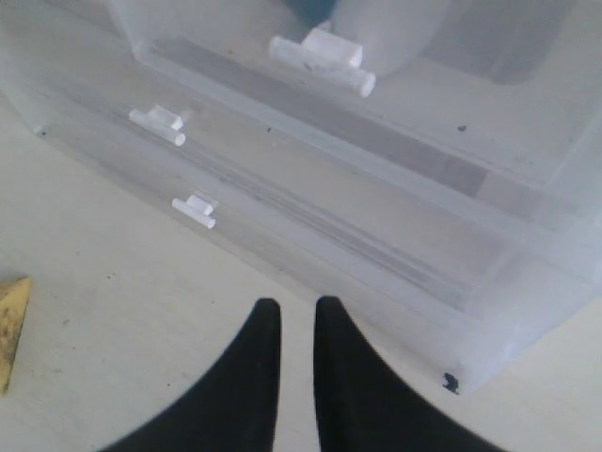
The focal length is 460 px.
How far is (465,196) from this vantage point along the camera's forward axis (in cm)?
14.8

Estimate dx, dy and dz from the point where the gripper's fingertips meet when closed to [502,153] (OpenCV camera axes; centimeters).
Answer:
(5.6, -4.6, 0.8)

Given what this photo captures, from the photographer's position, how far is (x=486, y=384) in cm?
24.5

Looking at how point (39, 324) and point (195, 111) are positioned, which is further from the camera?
point (39, 324)

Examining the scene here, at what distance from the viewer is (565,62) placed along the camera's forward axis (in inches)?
4.10

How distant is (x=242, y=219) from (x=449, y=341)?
0.416 feet

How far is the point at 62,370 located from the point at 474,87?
25.7cm

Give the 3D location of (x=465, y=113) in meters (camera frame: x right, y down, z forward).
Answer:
(0.045, -0.025, 0.128)

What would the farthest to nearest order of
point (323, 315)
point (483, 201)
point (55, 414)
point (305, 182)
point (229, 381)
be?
point (55, 414) > point (305, 182) > point (483, 201) > point (323, 315) > point (229, 381)

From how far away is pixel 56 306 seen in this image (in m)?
0.282

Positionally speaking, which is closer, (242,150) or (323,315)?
(323,315)

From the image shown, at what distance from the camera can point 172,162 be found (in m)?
0.262

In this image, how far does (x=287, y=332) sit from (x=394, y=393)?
0.198m

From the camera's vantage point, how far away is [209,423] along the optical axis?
66mm

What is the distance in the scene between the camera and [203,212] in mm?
278

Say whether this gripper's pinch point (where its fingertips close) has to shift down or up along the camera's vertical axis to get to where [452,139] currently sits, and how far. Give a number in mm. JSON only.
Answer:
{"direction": "up", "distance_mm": 51}

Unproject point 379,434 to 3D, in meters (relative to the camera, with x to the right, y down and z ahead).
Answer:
(0.011, 0.031, 0.062)

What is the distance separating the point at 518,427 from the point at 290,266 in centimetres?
14.3

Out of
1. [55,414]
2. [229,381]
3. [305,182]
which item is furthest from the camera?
[55,414]

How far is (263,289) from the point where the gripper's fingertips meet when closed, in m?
0.163

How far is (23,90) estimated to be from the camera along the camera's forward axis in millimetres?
323

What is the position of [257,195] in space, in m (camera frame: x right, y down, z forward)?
(-0.021, -0.005, 0.232)

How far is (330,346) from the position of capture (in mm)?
91

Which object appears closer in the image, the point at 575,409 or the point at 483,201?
the point at 483,201

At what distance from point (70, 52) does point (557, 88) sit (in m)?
0.224

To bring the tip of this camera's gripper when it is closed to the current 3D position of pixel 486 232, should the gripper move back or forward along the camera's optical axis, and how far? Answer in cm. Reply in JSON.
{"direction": "forward", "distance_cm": 3.3}

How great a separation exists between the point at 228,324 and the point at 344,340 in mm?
189
